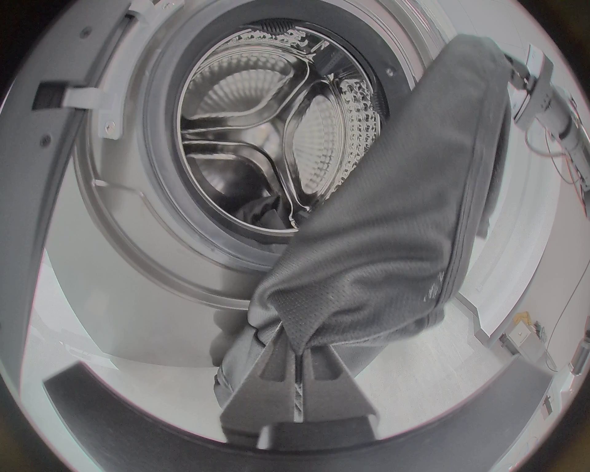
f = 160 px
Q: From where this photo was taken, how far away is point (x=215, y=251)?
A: 15 cm.
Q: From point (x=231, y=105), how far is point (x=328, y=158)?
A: 32 cm.
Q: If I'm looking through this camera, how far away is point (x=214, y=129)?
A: 30 cm.
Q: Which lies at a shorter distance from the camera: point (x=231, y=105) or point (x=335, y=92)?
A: Point (x=231, y=105).
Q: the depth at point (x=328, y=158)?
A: 47 cm.
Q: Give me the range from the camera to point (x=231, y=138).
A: 33 cm.
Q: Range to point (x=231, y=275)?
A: 17 cm.
